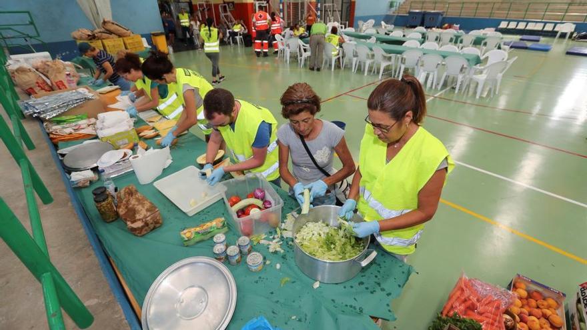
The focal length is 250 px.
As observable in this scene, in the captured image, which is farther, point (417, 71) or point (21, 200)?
point (417, 71)

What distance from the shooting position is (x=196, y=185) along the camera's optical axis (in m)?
2.26

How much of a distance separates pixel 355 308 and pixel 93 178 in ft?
7.99

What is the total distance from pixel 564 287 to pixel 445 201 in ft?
4.48

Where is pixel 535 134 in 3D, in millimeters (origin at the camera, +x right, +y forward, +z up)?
(4948, 5164, 626)

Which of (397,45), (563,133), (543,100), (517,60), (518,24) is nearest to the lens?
(563,133)

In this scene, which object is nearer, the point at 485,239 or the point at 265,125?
the point at 265,125

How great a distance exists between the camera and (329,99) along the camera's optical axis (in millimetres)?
7148

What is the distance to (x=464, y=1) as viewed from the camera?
1952 centimetres

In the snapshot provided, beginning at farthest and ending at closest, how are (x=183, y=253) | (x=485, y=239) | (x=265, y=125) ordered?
(x=485, y=239)
(x=265, y=125)
(x=183, y=253)

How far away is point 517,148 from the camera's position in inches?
184

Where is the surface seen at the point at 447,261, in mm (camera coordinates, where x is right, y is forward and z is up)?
(1651, 2705, -1027)

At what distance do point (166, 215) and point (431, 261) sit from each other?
2.66 meters

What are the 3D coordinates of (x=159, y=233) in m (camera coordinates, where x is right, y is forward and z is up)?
(-0.96, 1.81, -0.49)

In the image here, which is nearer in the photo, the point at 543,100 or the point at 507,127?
the point at 507,127

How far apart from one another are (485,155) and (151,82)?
219 inches

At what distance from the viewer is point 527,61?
411 inches

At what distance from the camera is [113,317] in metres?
1.58

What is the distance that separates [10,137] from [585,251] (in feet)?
19.0

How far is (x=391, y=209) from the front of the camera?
1.61 meters

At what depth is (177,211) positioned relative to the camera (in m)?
2.02

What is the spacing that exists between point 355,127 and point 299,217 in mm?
4329

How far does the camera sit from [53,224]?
89.7 inches
